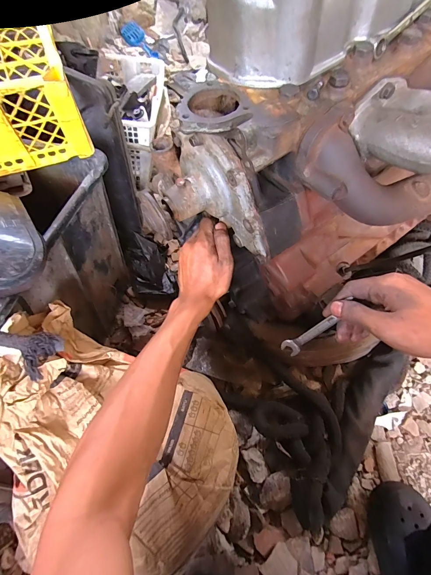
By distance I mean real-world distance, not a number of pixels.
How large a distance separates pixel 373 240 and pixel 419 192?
0.995 feet

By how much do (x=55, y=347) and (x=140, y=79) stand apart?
103.2cm

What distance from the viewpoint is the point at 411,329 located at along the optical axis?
26.1cm

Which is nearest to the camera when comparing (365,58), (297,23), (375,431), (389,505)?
(297,23)

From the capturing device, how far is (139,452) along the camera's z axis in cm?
27.1

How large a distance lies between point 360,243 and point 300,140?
0.387m

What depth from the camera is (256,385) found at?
0.665m

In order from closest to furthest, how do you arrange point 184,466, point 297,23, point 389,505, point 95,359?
point 297,23 → point 184,466 → point 95,359 → point 389,505

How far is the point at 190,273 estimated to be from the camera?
40.8 cm

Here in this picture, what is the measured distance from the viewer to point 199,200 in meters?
0.373

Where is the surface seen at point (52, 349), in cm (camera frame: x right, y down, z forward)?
(-17.3, 6.6, 32.5)

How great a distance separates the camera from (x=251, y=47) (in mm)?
297

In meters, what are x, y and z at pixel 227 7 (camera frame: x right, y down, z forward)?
(0.011, -0.262, 0.286)

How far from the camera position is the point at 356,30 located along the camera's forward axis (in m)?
0.331

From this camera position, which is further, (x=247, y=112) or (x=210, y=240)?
(x=210, y=240)

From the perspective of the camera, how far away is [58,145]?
497 millimetres

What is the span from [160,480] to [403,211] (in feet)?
1.416

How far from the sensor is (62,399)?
1.446 ft

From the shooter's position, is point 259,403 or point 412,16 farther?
point 259,403

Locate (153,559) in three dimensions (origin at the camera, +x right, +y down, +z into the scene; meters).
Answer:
(-0.073, 0.318, 0.357)

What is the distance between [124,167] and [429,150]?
619 millimetres

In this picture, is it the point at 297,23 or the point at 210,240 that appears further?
the point at 210,240

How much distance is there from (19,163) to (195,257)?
34.2 cm
